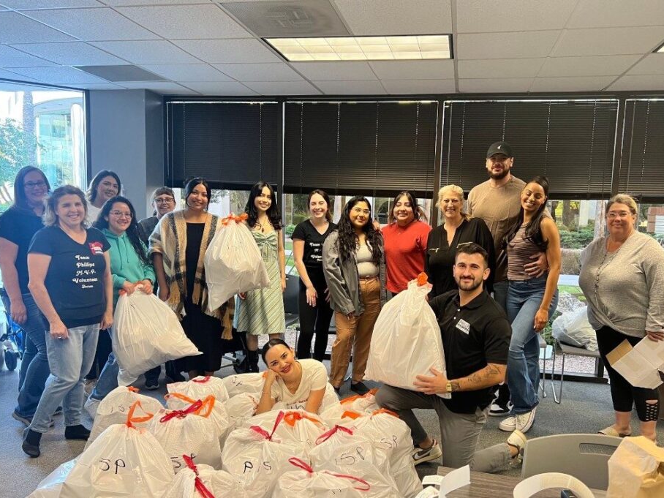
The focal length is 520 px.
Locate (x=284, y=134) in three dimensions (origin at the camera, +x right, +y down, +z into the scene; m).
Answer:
(-0.44, -1.06, 4.84)

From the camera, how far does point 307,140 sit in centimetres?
479

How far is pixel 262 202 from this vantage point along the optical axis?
367 cm

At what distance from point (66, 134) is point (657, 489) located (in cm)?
511

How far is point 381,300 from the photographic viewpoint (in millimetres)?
3702

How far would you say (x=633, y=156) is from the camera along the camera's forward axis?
415cm

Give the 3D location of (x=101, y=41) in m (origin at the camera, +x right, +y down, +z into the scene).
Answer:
(-1.43, -1.28, 3.23)

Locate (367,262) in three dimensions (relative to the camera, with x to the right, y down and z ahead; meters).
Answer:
(0.25, 0.10, 3.63)

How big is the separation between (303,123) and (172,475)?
3.51 metres

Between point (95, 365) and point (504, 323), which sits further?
point (95, 365)

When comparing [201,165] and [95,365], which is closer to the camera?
[95,365]

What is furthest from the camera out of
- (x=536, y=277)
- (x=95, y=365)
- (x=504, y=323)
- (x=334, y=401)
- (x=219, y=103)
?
(x=219, y=103)

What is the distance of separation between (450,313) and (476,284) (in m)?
0.21

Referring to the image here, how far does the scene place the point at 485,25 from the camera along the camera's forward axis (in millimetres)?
2719

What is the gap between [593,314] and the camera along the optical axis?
120 inches

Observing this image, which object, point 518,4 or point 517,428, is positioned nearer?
point 518,4

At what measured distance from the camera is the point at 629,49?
3.03m

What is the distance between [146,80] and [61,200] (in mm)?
1888

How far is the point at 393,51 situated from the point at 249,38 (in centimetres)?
91

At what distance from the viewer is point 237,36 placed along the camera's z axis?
3055mm

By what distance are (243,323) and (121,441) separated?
188 cm

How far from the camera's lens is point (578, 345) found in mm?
3796

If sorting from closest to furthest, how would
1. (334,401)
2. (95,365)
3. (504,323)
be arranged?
1. (504,323)
2. (334,401)
3. (95,365)
